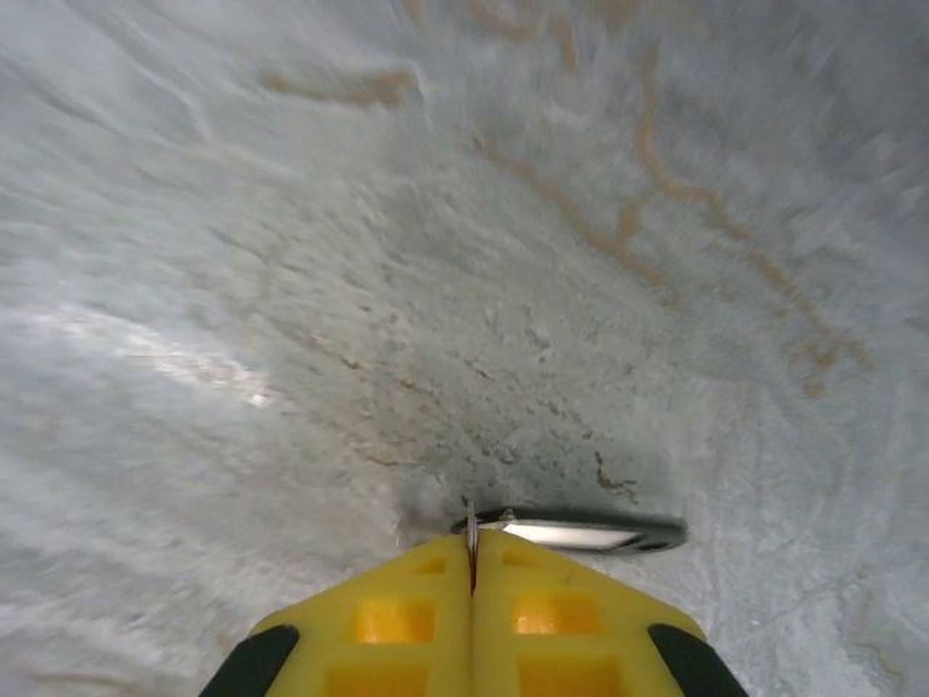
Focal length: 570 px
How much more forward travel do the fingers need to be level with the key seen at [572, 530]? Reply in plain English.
That'd be 0.8 inches.
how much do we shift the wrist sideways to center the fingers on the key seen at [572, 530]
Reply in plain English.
Looks like 0.8 inches right.
